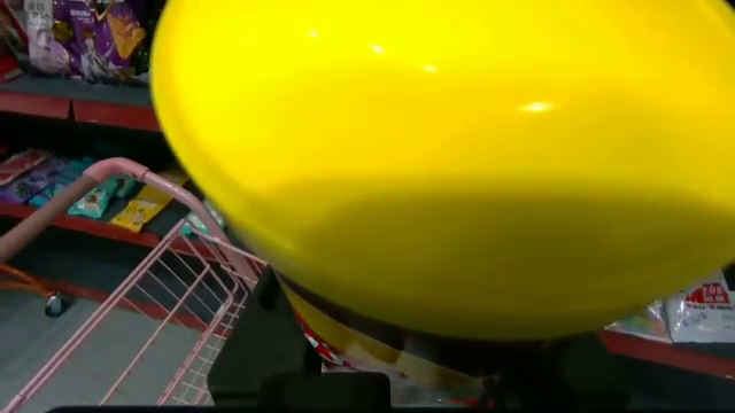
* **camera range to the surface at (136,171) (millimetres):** 612
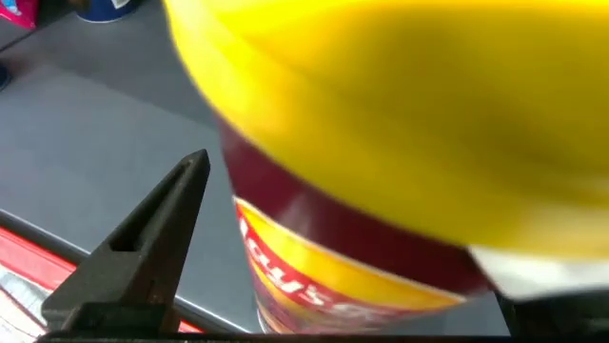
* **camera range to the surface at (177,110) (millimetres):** 284
